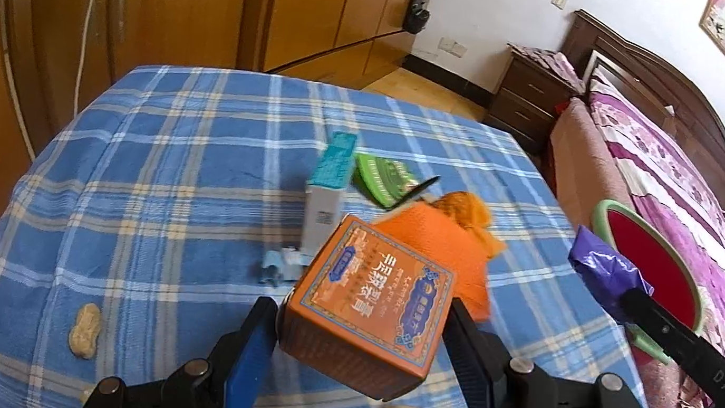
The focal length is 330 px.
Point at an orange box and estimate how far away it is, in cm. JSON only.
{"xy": [365, 314], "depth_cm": 9.3}
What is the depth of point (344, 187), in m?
0.17
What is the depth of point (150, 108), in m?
0.27
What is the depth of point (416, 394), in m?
0.17
